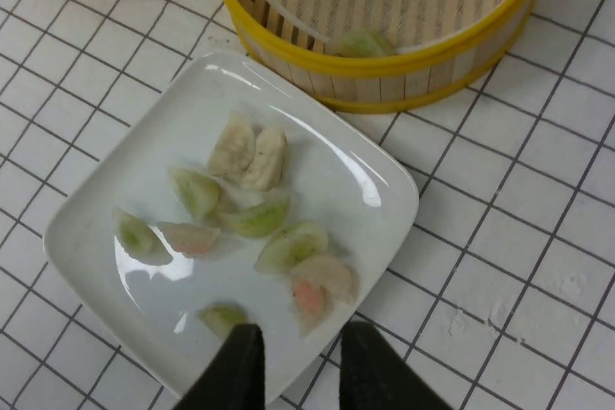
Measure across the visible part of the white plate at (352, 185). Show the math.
Real size ≈ 24.3 cm
Edge pixels: (128, 348), (337, 116)
Size in pixels = √((337 - 128)² + (348 - 116)²) = 312 px
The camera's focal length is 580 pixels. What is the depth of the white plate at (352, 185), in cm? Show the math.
Distance = focal length × real size / size in pixels = 580 × 24.3 / 312 = 45.2 cm
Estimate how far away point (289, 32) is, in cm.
46.6
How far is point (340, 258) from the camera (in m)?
0.44
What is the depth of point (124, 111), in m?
0.53
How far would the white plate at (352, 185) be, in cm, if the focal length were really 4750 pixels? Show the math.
Distance = focal length × real size / size in pixels = 4750 × 24.3 / 312 = 370.0 cm
